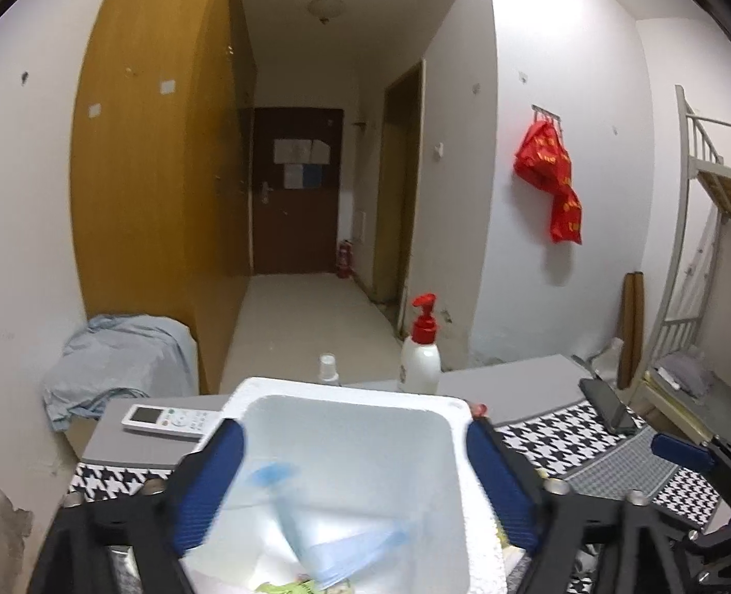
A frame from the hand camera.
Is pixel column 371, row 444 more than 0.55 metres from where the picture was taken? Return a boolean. False
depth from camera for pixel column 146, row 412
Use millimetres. That's 355 millimetres.
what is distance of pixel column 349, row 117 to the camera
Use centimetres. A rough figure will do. It's 332 centimetres away.
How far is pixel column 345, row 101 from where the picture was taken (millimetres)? Around 3240 millimetres.
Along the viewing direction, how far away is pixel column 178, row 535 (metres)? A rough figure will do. That's 0.05 metres.
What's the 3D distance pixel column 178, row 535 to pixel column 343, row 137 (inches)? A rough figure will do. Estimated: 152 inches.
